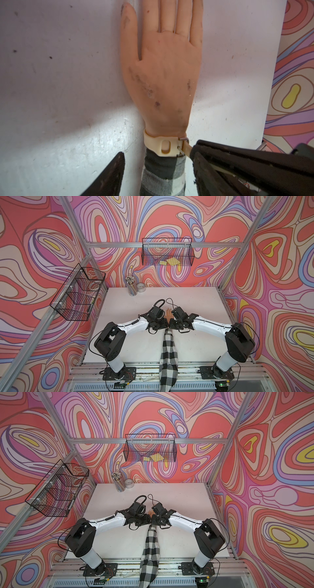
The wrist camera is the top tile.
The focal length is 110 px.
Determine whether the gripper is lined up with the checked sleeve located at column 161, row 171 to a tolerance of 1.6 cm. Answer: No.
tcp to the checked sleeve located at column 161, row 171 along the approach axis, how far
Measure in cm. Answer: The checked sleeve located at column 161, row 171 is 1.3 cm ahead.
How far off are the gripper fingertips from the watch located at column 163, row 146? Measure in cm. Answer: Estimated at 3.0 cm.
